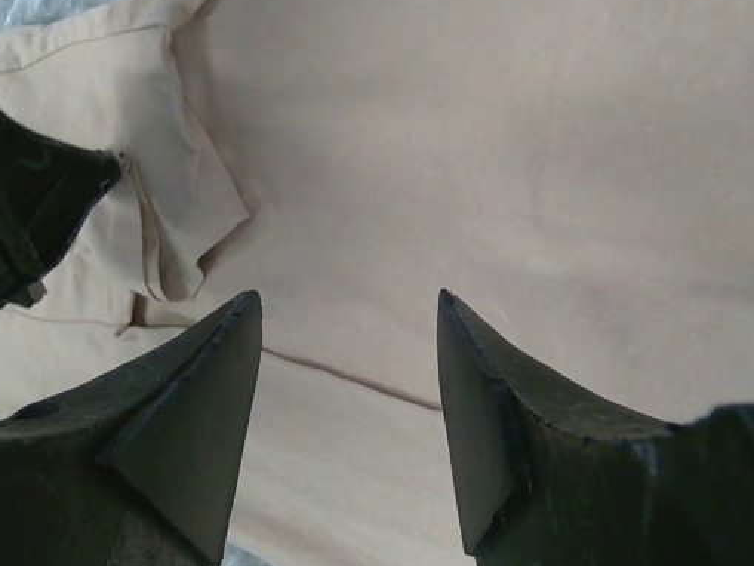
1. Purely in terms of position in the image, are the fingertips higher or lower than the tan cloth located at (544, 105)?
lower
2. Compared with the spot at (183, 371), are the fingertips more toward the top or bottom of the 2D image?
top
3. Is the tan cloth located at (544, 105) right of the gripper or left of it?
right
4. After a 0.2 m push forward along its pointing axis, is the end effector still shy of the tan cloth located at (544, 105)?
nope
